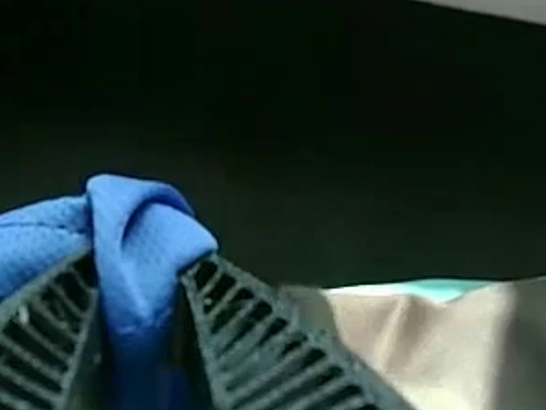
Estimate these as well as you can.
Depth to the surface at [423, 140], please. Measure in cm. 39.6 centimetres
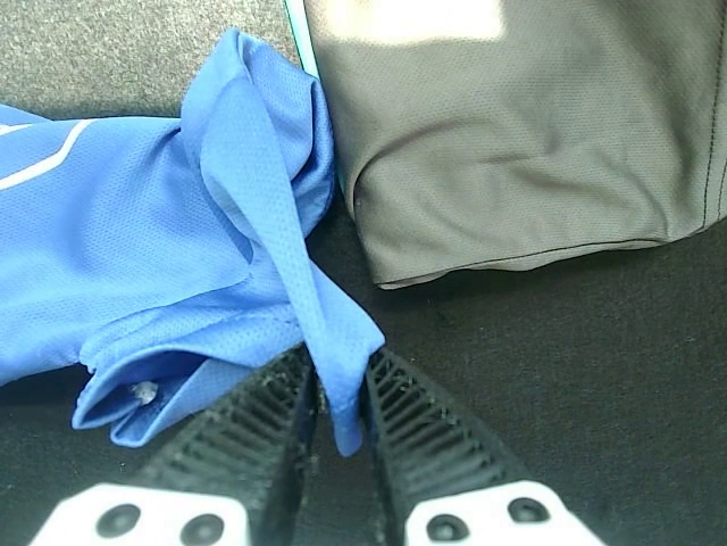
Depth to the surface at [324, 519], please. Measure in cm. 27.3 centimetres
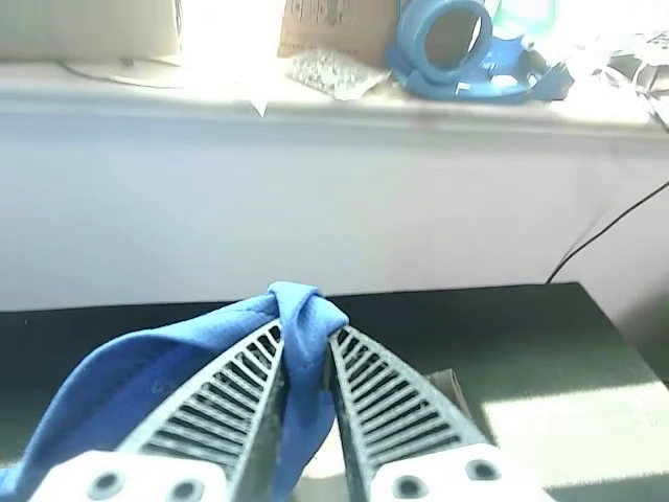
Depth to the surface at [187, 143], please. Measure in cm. 41.4 centimetres
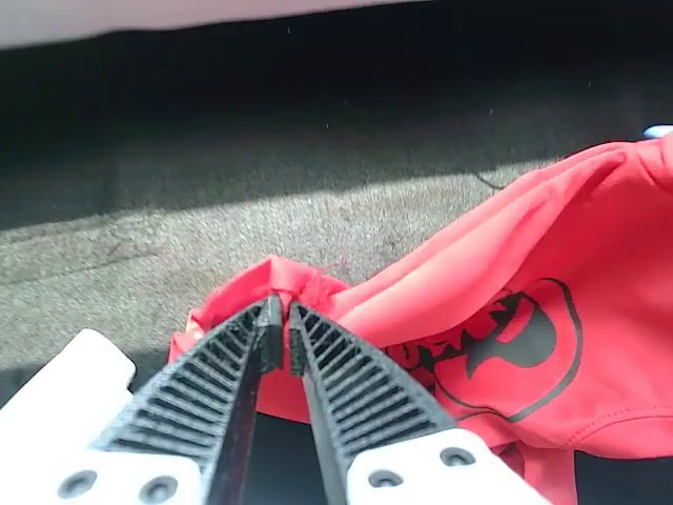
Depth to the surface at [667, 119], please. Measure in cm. 39.3 centimetres
